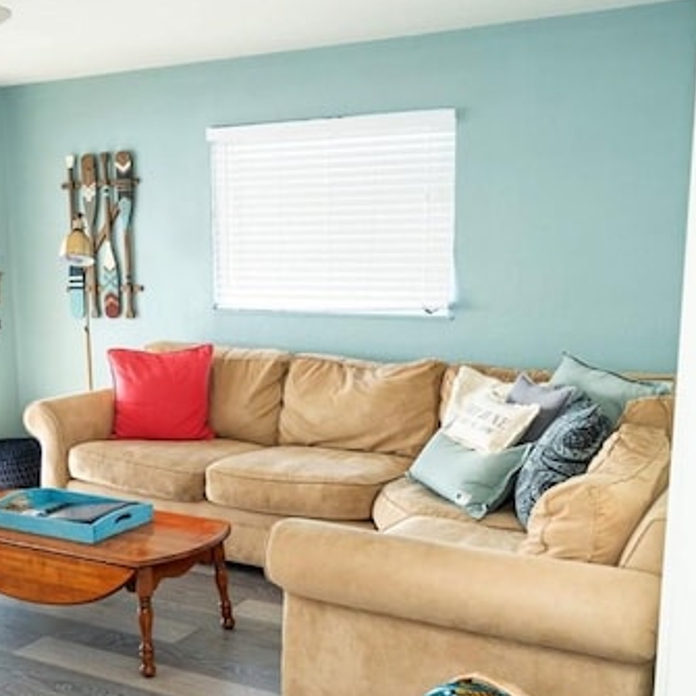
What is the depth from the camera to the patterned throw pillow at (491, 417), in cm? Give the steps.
Opposite edges: (453, 410), (526, 432)
Real span parallel to the image plane ≈ 28.8 cm
Span in pixels = √((526 − 453)² + (432 − 410)²) = 76 px
Focal length ≈ 990 px
Depth = focal length × real span ÷ span in pixels = 990 × 28.8 ÷ 76 = 375.2 cm
